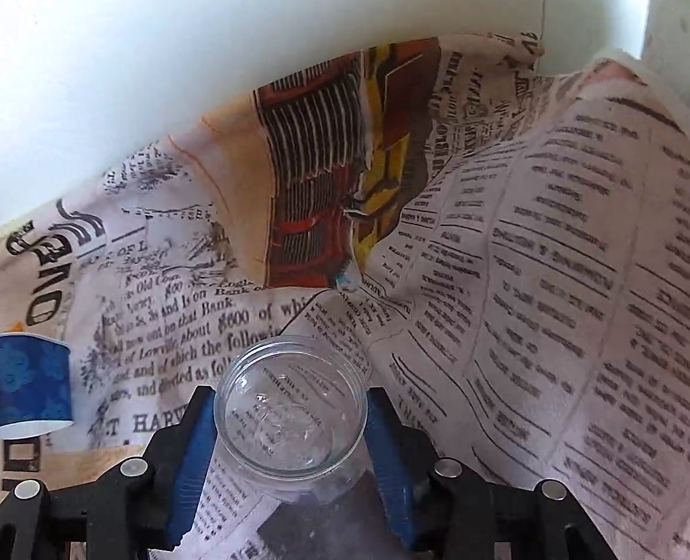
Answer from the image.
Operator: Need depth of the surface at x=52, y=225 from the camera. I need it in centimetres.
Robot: 20.4 centimetres.
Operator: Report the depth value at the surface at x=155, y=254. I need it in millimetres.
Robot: 216 millimetres.
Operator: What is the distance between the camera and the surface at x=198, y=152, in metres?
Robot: 0.211 metres.
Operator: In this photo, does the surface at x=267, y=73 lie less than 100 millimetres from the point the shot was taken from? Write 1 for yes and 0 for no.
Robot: 0
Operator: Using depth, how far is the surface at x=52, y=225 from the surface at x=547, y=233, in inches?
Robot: 11.4 inches.
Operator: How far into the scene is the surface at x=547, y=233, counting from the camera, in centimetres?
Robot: 9.3 centimetres.
